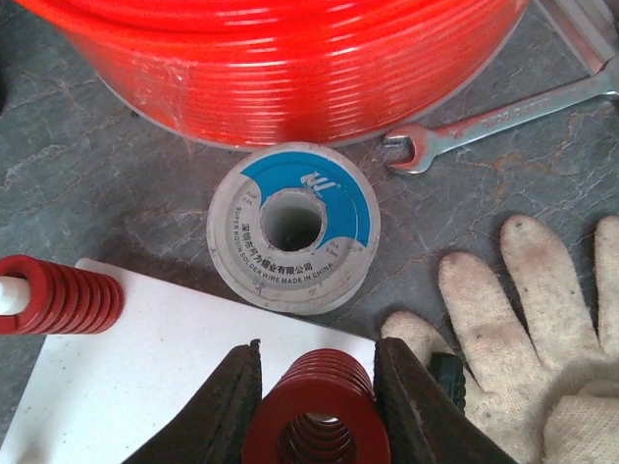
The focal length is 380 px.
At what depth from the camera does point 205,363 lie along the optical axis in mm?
177

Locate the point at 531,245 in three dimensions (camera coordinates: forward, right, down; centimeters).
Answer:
(18.2, 10.6, 0.7)

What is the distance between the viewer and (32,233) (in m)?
0.21

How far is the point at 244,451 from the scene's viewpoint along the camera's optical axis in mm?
81

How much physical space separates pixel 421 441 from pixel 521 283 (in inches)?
5.55

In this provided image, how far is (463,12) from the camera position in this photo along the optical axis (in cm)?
14.9

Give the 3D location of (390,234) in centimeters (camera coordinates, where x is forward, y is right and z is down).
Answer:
(19.8, 4.2, 0.2)

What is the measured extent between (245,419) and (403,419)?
0.113 ft

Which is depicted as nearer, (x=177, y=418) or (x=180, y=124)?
(x=177, y=418)

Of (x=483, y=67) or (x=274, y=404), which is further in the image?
(x=483, y=67)

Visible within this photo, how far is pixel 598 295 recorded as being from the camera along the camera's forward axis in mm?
176

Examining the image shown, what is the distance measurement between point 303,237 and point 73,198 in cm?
15.4

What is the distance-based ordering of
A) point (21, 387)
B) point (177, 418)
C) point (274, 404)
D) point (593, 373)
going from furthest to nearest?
point (21, 387) → point (593, 373) → point (274, 404) → point (177, 418)

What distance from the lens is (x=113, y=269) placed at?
191 millimetres

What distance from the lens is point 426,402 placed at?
65mm

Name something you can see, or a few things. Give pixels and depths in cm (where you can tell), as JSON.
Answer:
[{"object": "wrench", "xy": [505, 110], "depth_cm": 20.5}, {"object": "solder spool", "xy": [292, 226], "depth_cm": 14.7}, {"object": "large spring", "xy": [319, 414]}]

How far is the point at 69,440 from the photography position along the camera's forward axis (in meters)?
0.17
